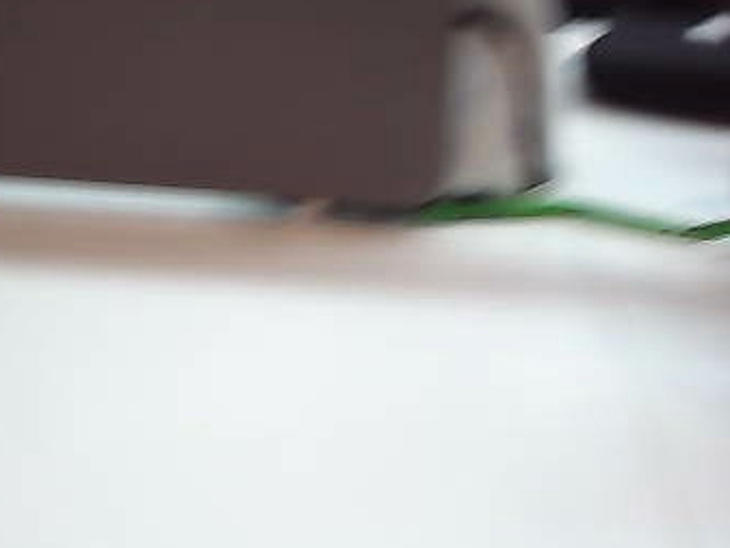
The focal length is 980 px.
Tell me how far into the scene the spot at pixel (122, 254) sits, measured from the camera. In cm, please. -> 69.0 centimetres
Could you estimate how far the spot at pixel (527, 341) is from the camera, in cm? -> 61.1 centimetres
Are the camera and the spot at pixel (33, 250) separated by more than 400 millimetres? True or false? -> true
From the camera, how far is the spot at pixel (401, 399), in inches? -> 21.4 inches
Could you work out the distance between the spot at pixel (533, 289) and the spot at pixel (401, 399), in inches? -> 6.8 inches
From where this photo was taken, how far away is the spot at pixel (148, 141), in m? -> 0.722 metres
